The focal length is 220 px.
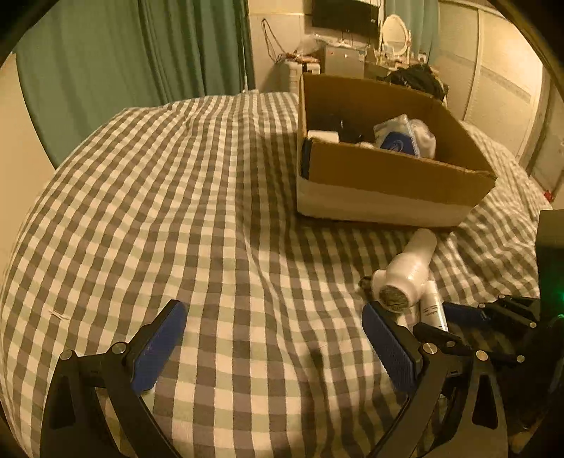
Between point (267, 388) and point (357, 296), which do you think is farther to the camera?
point (357, 296)

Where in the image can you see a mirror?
[395,35]

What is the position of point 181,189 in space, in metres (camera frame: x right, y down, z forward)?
(-0.098, -0.055, 0.210)

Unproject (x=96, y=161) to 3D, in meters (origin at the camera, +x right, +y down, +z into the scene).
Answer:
(-0.182, -0.082, 0.156)

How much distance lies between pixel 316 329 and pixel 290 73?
5.873 ft

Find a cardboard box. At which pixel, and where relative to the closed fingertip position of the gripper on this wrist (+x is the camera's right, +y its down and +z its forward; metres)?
(388, 173), offset (0.092, -0.089, 0.020)

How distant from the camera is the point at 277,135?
0.973 ft

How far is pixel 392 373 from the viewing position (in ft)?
0.23

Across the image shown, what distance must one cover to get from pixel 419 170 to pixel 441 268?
117mm

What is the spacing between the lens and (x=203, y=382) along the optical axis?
8.4cm

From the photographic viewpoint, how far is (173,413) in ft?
0.21

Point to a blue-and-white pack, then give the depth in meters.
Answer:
[402,141], 0.201 meters

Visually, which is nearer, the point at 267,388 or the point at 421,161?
the point at 267,388

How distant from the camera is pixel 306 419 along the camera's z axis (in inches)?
3.64

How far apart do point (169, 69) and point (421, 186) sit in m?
2.21

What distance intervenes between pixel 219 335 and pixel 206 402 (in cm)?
4.1

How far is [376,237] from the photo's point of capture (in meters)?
0.22

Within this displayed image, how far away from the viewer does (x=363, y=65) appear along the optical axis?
4.295 feet

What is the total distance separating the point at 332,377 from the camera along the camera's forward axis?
0.12 metres

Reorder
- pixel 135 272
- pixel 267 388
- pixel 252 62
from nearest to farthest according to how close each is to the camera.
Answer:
pixel 267 388 < pixel 135 272 < pixel 252 62

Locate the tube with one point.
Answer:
(433,305)
